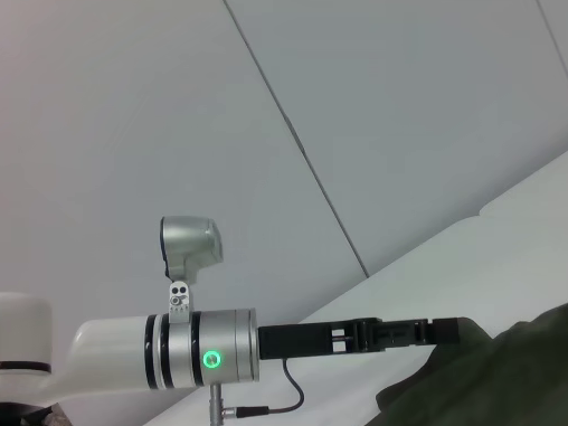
How far is pixel (266, 346) located from the shirt at (543, 399)?

Roughly 19.4 centimeters in a straight line.

Is distance camera to pixel (266, 346) smaller than 30 centimeters? Write 1 for yes and 0 for no.

0

Report the depth difference of the grey panelled wall at (409, 87) with respect to pixel (458, 360).

The gap is 34.9 centimeters.

What's the camera's distance to the shirt at (543, 399)?

Roughly 44.2 centimeters from the viewpoint.

How far away does pixel (557, 246) sit from the point where this was shot?

I'd estimate 66.1 centimeters.

